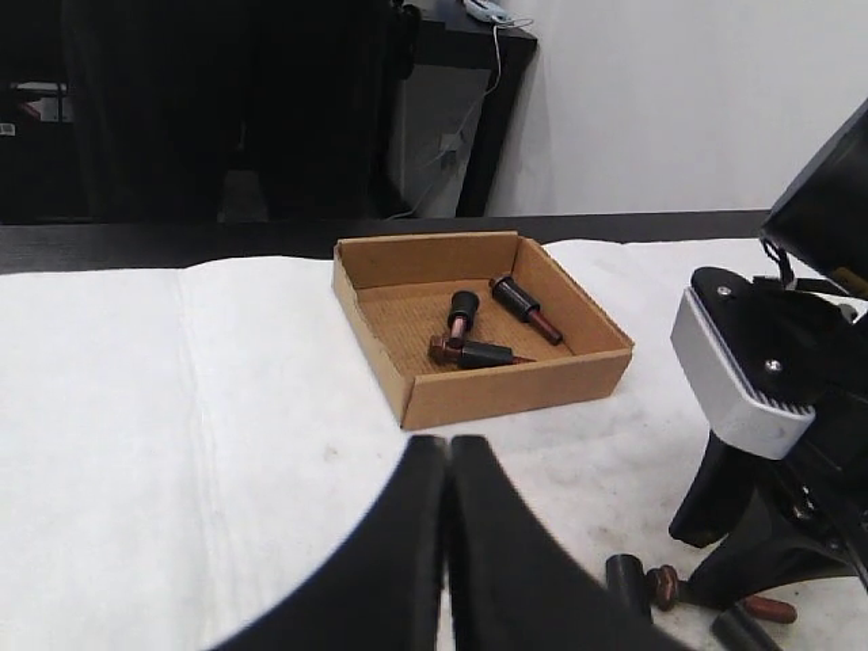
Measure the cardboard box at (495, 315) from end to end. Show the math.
Real size ≈ 16.9 cm
Opposite edges: (356, 338), (592, 299)
Size in pixels = √((592 - 356)² + (338 - 299)²) = 239 px
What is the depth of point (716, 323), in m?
0.24
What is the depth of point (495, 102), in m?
1.69
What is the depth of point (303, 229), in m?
0.56
